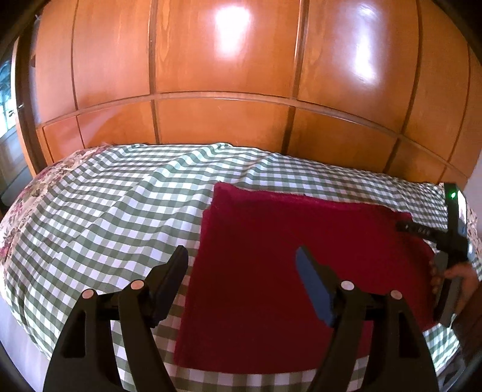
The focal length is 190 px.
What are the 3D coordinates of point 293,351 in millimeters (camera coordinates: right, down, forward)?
(55, 150, 134)

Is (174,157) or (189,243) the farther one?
(174,157)

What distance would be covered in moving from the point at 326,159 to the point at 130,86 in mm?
635

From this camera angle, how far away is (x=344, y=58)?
1.023 ft

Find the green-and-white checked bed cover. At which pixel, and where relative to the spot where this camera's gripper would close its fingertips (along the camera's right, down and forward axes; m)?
(105, 211), offset (-0.249, -0.016, 0.151)

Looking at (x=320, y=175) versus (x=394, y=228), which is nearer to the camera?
(x=394, y=228)

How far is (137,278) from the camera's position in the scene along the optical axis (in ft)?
0.654

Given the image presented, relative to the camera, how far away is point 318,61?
1.099 feet

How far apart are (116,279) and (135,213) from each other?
0.127 metres

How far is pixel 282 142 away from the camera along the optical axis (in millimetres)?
500

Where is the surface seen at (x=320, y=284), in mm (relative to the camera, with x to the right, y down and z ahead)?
(39, 40, 76)

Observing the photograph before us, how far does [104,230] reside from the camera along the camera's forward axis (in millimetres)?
243

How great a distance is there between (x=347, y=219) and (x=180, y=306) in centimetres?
27.2

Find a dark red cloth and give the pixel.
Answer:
(301,241)

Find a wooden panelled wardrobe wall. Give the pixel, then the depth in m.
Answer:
(226,90), 0.420 m

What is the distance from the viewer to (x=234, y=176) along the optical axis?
0.367 meters

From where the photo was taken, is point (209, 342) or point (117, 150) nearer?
point (209, 342)

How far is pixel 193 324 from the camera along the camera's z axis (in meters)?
0.153

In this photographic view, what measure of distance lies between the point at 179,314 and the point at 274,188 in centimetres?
26.8

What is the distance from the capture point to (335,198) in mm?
329

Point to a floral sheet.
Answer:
(39, 187)
